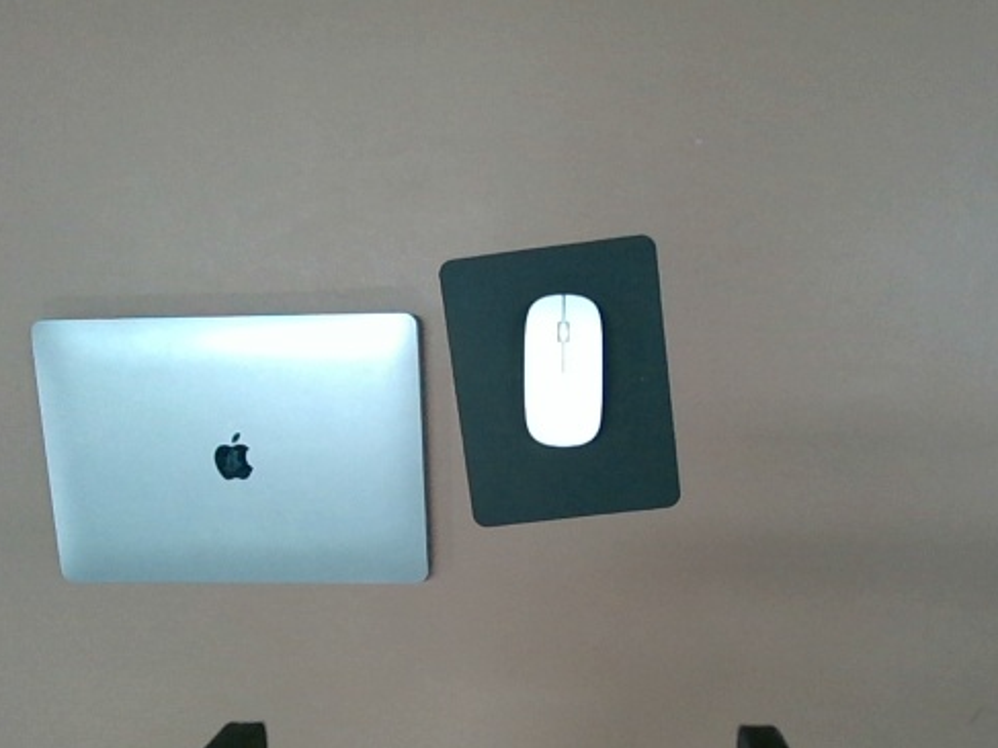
Should I advise someone starting from the silver laptop to search to the left in the image for the white mouse?
A: yes
B: no

B

If you subtract the horizontal image position of the silver laptop from that of the white mouse, measured from the left edge, is the result positive?
A: no
B: yes

B

Reading the photo as a north-up map, which of the white mouse or the silver laptop would you reach first when walking in from its southern edge?
A: the white mouse
B: the silver laptop

B

Suppose the right arm holds the white mouse and the left arm holds the silver laptop, each across its width. Which arm has its fingers closer together, left arm or right arm?
A: right arm
B: left arm

A

Turn the image a quarter turn counterclockwise. Which of the silver laptop or the white mouse would then be further left?
A: the white mouse
B: the silver laptop

A

If a camera's view just spans the silver laptop, would the white mouse at that same distance fit inside it too?
A: no
B: yes

B

